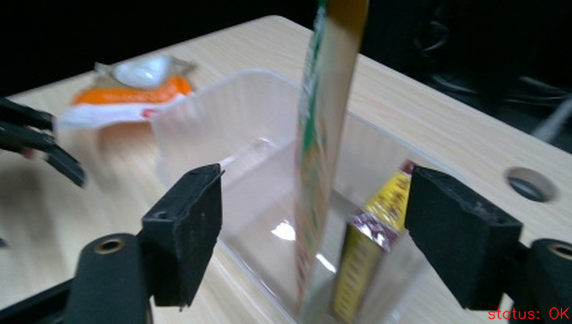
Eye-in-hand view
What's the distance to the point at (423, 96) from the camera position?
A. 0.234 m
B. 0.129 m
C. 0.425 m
C.
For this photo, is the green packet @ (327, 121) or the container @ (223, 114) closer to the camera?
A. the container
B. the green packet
B.
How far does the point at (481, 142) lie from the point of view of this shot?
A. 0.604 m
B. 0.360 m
B.
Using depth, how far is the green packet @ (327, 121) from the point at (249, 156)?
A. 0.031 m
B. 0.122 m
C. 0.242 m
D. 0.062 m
C.
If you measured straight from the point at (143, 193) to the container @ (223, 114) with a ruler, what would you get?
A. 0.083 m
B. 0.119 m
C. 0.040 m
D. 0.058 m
B.
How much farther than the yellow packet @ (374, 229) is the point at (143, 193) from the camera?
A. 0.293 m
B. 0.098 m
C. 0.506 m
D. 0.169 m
D.
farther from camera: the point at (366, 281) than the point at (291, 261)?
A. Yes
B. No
B.
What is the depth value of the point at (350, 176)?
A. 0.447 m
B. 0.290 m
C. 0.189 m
B.
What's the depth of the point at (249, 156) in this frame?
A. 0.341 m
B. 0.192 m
A.
